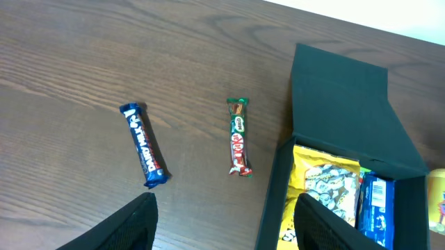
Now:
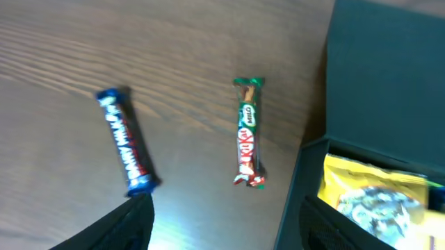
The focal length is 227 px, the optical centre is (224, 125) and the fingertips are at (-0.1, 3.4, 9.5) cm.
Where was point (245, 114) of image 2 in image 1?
[236, 123]
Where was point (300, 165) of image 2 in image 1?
[277, 160]
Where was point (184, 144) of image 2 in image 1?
[189, 147]
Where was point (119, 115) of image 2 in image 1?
[139, 123]
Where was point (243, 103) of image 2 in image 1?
[234, 115]
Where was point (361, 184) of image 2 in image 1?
[318, 163]
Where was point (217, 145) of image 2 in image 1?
[215, 147]
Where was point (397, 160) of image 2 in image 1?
[339, 149]
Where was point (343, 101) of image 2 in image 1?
[304, 112]
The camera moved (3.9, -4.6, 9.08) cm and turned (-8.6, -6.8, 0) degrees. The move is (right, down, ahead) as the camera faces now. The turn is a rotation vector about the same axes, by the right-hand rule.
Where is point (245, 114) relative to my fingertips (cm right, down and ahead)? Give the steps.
In image 1: (236, 123)
Lens distortion: small
Corrected for the turn = (236, 123) rotated by (8.6, 6.8, 0) degrees = (264, 88)
Shift in y = 88 - 114 = -26 px
Pixels from centre = 88 - 125 = -37 px
Depth = (focal length × move down - pixels from centre × move ahead) / shift = (227 × (-4.6) - (-37) × 9.08) / (-26) = (-1044.2 - (-335.96)) / (-26) = -708.24 / (-26) = 27.2 cm
Right of the camera = (x - centre x) × depth / focal length = (245 - 224) × 27.2 / 227 = 2.5 cm
Down from the camera = (y - centre y) × depth / focal length = (114 - 125) × 27.2 / 227 = -1.3 cm
From the fingertips = (right, down, depth) - fingertips = (2.5, -1.3, 27.2) - (-0.1, 3.4, 9.5) = (2.6, -4.7, 17.7) cm
Between the fingers? no
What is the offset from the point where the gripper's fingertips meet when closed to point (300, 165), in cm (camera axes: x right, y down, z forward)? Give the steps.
In image 1: (277, 160)
Lens distortion: small
Corrected for the turn = (277, 160) rotated by (8.6, 6.8, 0) degrees = (306, 126)
Shift in y = 126 - 165 = -39 px
Pixels from centre = 126 - 125 = 1 px
Depth = (focal length × move down - pixels from centre × move ahead) / shift = (227 × (-4.6) - 1 × 9.08) / (-39) = (-1044.2 - 9.08) / (-39) = -1053.28 / (-39) = 27.0 cm
Right of the camera = (x - centre x) × depth / focal length = (300 - 224) × 27.0 / 227 = 9.0 cm
Down from the camera = (y - centre y) × depth / focal length = (165 - 125) × 27.0 / 227 = 4.8 cm
From the fingertips = (right, down, depth) - fingertips = (9.0, 4.8, 27.0) - (-0.1, 3.4, 9.5) = (9.1, 1.4, 17.5) cm
Between the fingers? no
